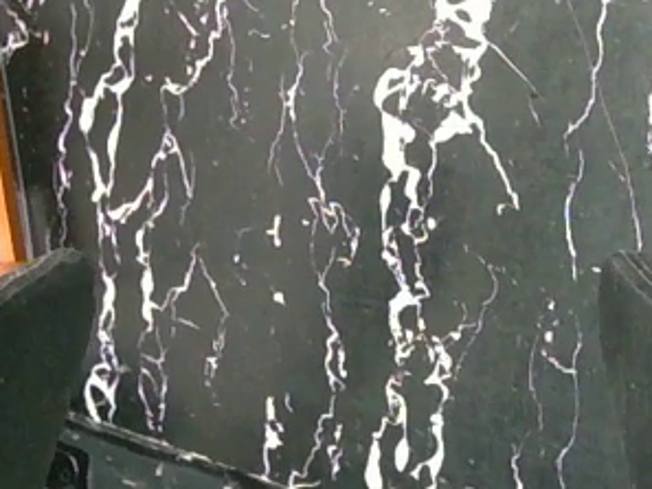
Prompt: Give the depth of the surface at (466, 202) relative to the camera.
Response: About 383 millimeters.

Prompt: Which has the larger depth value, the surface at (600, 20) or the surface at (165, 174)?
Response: The surface at (165, 174).

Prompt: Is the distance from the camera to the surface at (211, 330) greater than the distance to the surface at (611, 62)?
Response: Yes.

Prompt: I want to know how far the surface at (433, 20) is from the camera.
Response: About 385 millimeters.

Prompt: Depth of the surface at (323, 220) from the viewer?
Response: About 431 millimeters.

